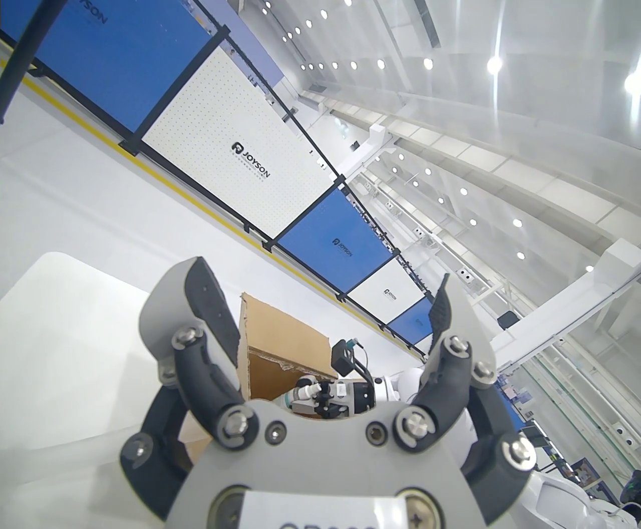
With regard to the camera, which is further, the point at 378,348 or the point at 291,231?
the point at 378,348

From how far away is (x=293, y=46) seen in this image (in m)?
6.728

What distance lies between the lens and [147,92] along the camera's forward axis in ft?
5.526

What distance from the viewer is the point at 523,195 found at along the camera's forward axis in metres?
6.892

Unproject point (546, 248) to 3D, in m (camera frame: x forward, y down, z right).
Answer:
(6.930, -0.505, 6.631)

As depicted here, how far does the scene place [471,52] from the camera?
17.747 feet

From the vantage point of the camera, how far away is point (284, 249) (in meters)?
2.899

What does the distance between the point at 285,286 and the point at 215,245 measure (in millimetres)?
846

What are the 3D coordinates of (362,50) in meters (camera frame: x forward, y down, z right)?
(7.264, -6.794, 1.114)

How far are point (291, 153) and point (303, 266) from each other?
4.639 feet

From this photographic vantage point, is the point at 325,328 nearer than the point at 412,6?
Yes

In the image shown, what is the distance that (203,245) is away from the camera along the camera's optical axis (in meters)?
1.851

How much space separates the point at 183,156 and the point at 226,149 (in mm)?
374

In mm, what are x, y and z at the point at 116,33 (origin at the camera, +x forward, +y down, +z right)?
(1431, -1565, -1429)

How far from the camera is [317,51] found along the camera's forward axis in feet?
22.902

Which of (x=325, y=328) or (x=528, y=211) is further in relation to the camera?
(x=528, y=211)

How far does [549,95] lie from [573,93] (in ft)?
1.696

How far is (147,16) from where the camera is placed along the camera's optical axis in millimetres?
1423

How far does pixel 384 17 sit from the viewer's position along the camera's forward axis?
5970 mm

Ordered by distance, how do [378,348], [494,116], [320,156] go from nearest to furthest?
1. [320,156]
2. [378,348]
3. [494,116]

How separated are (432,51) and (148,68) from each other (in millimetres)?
7393

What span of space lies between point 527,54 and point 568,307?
20.170 ft

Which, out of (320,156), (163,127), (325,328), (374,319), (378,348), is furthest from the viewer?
(374,319)
